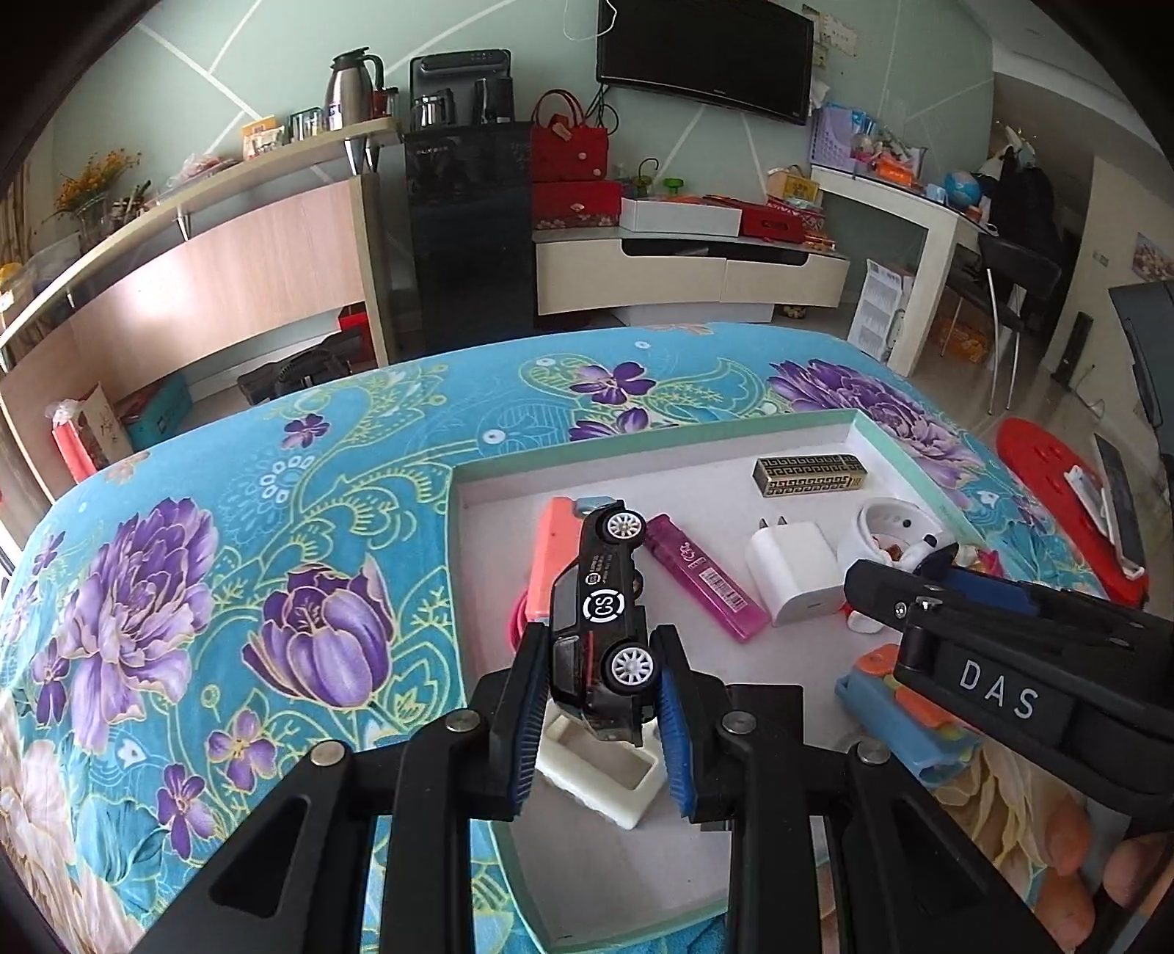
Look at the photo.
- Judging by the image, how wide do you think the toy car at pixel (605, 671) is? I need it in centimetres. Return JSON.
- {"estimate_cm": 2.5}
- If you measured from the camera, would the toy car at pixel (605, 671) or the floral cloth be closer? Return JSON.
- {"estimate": "toy car"}
